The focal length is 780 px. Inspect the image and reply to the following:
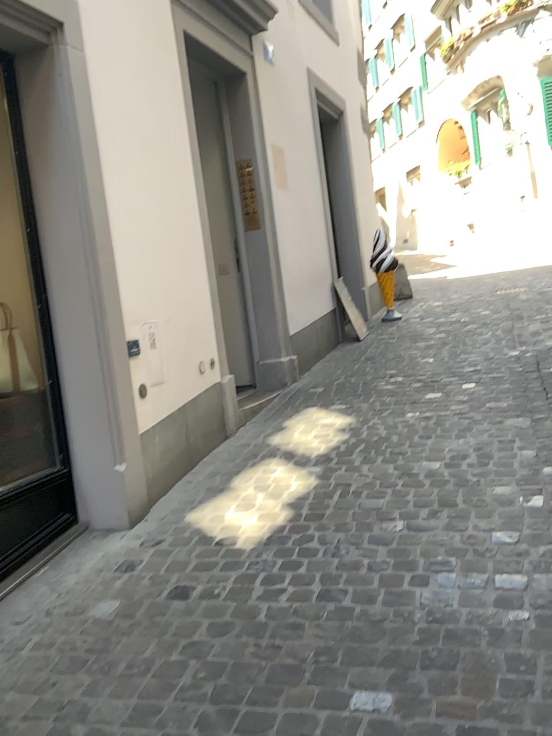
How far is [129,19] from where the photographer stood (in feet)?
12.6

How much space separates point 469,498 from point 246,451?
1421mm

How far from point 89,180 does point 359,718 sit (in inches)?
93.6

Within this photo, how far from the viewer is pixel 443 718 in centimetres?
192

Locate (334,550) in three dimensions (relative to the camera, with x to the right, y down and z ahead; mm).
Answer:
(213, 666, 2888)

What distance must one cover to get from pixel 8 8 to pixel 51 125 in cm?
50

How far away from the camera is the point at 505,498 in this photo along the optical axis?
3.11m

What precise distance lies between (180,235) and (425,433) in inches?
65.6

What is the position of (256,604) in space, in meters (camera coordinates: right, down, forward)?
(-0.06, 0.77, 2.58)

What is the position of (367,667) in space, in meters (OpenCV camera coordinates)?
(0.25, 0.82, 2.17)

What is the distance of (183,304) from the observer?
418 centimetres

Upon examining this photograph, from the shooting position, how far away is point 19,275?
11.6ft

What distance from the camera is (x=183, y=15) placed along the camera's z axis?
4.57m

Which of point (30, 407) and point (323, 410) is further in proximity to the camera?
point (323, 410)

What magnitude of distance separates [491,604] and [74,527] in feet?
6.07

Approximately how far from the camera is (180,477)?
3970 millimetres

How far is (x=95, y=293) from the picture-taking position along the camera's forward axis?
3356 millimetres

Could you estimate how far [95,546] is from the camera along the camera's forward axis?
3.22m

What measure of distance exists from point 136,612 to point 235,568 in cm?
39
